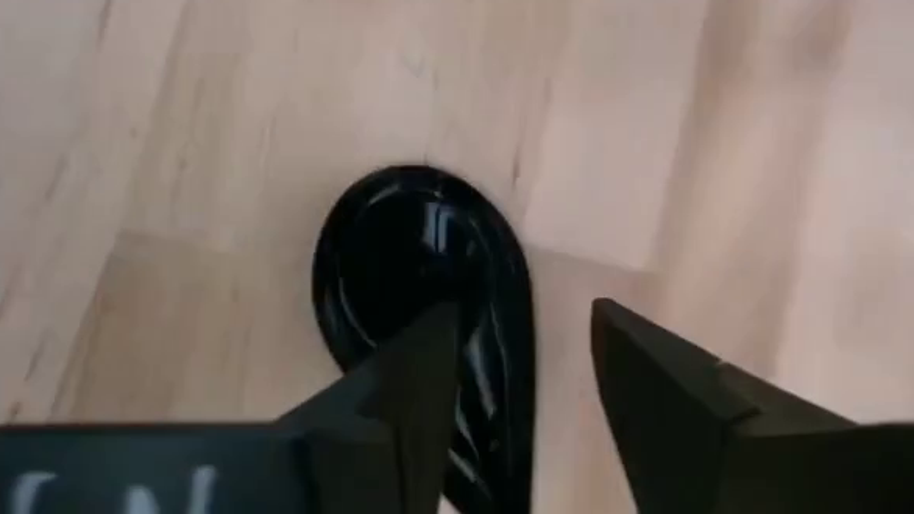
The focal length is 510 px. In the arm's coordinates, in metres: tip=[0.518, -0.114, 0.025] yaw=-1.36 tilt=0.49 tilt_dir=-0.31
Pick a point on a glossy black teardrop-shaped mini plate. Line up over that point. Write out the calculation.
Glossy black teardrop-shaped mini plate: at (421, 271)
Spot straight below the gripper: (519, 323)
Error right in the image: about -0.022 m
Error up in the image: about 0.012 m
Image right, in the arm's axes = (cos(yaw), sin(yaw)) = (cos(-1.36), sin(-1.36)) = (0.209, -0.978)
Image up, in the arm's axes = (-sin(yaw), cos(yaw)) = (0.978, 0.209)
Move = error right * image right + error up * image up = -0.022 * (0.209, -0.978) + 0.012 * (0.978, 0.209) = (0.007, 0.024) m
New position = tip + move = (0.518, -0.114) + (0.007, 0.024) = (0.525, -0.090) m
Length of the move = sqrt(0.007^2 + 0.024^2) = 0.025 m
Lined up to begin with (within 0.02 m)? 0.025 >= 0.02, so no
